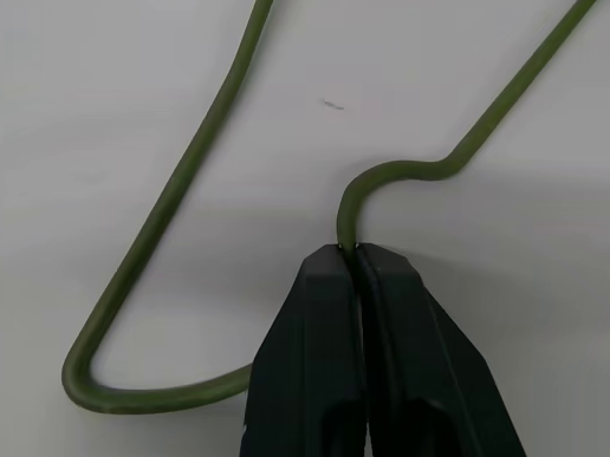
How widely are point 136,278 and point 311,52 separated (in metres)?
0.07

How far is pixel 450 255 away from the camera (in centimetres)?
10.2

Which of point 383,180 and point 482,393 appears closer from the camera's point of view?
point 482,393

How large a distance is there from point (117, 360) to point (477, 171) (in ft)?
0.28

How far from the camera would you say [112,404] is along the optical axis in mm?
89

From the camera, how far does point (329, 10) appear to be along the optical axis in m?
0.11

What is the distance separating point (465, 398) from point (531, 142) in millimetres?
69

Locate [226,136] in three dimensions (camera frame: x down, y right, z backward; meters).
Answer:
(-0.021, -0.018, -0.104)

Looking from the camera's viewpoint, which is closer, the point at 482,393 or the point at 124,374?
the point at 482,393

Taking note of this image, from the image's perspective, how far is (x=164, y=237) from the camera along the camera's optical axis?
0.328 ft

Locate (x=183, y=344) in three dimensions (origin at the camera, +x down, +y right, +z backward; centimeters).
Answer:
(2.4, -2.5, -9.5)

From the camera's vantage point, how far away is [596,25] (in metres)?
0.12

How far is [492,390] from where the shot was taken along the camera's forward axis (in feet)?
0.21

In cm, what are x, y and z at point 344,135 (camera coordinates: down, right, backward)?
(-2.1, 0.9, -10.6)

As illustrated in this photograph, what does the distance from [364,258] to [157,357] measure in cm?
4.6

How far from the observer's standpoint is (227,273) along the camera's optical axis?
0.325ft

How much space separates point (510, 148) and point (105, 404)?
0.333ft

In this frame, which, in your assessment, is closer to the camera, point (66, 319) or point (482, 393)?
point (482, 393)

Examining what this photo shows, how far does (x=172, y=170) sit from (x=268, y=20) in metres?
0.04

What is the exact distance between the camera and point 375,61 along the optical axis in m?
0.11

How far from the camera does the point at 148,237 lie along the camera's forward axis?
9.8 cm
